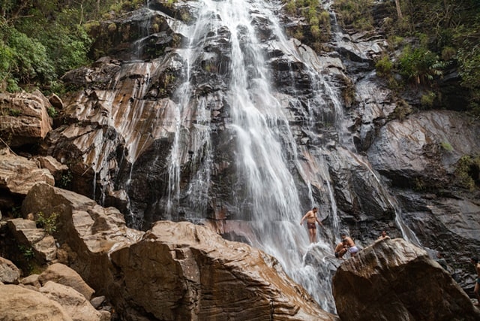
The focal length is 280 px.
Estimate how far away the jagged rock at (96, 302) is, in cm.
552.3
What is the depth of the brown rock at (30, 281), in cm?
515.6
